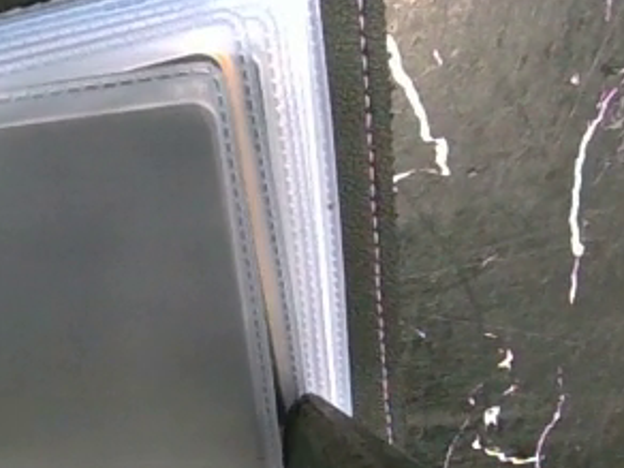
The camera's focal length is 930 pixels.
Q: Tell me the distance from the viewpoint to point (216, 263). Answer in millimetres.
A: 123 millimetres, roughly.
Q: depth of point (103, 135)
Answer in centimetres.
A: Close to 11.1 centimetres.
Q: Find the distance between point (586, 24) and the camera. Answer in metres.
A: Approximately 0.153 metres.
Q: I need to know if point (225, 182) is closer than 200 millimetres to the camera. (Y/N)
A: Y
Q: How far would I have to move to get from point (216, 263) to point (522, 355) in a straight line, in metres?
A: About 0.081 metres.
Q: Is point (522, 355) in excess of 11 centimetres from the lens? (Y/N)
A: Y
